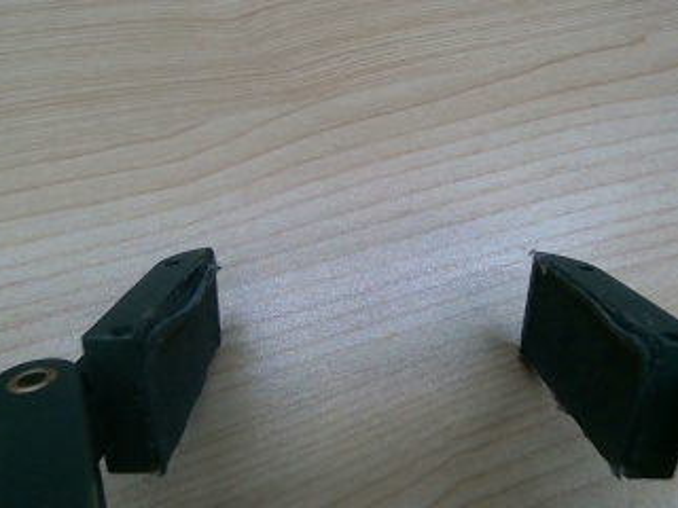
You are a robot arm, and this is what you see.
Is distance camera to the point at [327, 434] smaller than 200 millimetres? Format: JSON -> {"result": true}
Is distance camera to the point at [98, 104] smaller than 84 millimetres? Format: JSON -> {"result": false}
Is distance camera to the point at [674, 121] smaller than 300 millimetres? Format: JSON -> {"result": true}
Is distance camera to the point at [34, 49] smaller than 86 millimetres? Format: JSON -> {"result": false}
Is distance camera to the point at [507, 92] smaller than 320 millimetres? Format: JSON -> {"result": true}
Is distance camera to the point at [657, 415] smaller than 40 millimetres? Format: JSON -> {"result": false}
